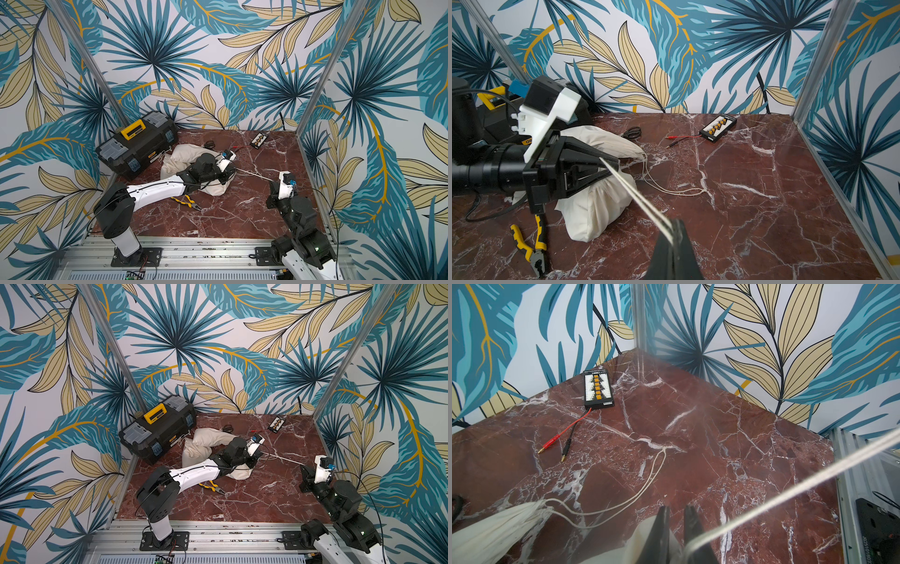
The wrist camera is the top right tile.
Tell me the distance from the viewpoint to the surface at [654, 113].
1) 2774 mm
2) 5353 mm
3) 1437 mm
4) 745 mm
4) 745 mm
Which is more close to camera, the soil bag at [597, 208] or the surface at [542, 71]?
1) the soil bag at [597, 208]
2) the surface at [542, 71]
1) the soil bag at [597, 208]
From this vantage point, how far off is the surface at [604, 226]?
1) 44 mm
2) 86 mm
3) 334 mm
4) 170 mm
3) 334 mm
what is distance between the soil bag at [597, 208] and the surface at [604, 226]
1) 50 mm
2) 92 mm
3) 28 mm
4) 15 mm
1) 50 mm
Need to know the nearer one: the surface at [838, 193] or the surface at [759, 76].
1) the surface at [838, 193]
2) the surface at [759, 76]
1) the surface at [838, 193]
